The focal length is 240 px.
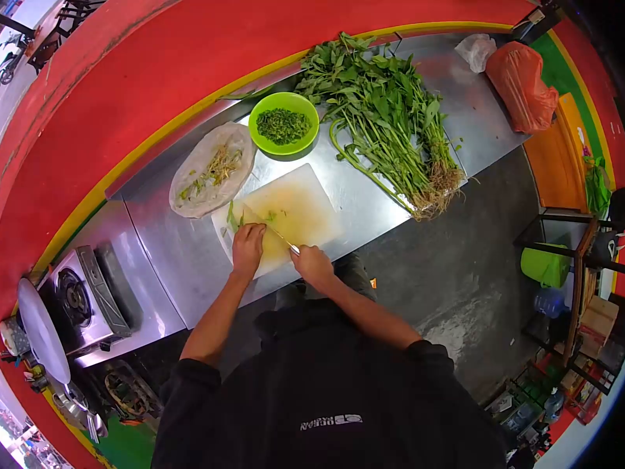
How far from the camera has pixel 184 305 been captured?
0.607m

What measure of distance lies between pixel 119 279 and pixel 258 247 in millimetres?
540

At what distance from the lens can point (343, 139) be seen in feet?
1.984

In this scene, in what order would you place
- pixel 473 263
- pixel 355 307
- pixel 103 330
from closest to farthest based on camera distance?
pixel 355 307 < pixel 103 330 < pixel 473 263

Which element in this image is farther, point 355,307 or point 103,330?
point 103,330

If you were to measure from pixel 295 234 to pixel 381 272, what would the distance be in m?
1.014

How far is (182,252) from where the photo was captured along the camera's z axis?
0.611 metres

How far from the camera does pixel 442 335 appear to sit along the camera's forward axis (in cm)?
155.3

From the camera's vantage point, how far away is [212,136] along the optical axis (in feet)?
1.717

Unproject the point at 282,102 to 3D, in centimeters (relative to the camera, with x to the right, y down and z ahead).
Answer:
(-7.3, -35.3, 56.9)

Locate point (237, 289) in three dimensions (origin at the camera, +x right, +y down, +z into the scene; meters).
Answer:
(-0.159, 0.120, 0.487)

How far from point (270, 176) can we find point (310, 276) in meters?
0.281

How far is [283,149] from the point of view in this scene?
590 mm

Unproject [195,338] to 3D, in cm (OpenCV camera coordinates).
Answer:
(-21.3, 19.6, 37.8)

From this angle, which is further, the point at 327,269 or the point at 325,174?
the point at 325,174

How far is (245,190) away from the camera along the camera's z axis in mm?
606

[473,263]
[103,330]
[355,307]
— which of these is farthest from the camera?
[473,263]

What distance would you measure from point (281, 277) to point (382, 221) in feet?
1.007

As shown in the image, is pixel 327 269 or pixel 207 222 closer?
pixel 327 269

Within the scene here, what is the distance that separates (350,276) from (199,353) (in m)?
0.660

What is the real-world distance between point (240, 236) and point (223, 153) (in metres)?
0.223

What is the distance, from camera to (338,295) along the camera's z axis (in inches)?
18.77

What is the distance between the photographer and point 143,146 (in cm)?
47.7
